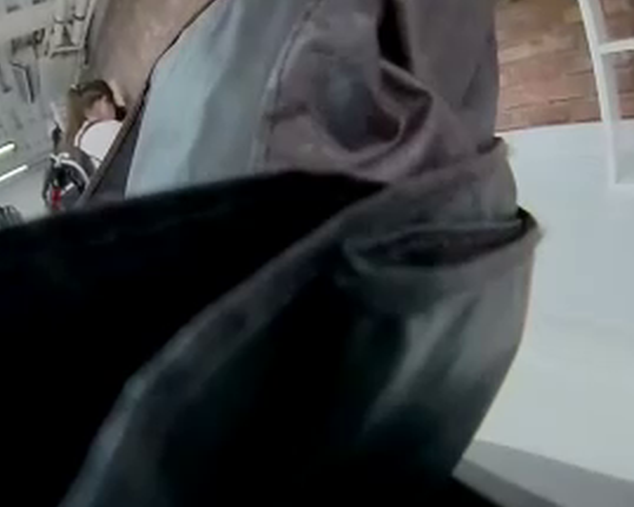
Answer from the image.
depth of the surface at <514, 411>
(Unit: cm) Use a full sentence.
From the viewpoint of this photo, the surface at <514, 411> is 33.7 centimeters away.

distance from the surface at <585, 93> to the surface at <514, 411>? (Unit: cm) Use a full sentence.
A string stretched from the surface at <585, 93> to the surface at <514, 411> would measure 83.1 centimeters.

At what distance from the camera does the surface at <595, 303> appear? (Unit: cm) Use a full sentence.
Looking through the camera, the surface at <595, 303> is about 37.2 centimeters away.

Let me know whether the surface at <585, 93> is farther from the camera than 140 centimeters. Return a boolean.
False

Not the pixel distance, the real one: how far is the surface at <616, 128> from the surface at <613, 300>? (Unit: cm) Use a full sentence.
The distance from the surface at <616, 128> to the surface at <613, 300> is 39.8 centimeters.

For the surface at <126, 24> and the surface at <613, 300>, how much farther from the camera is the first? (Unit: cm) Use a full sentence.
The front-to-back separation from the surface at <613, 300> back to the surface at <126, 24> is 191.5 centimeters.

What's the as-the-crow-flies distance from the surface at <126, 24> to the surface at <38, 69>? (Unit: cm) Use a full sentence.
A straight line from the surface at <126, 24> to the surface at <38, 69> would be 171.4 centimeters long.

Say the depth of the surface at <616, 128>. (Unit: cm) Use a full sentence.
The distance from the camera to the surface at <616, 128> is 54.2 centimeters.

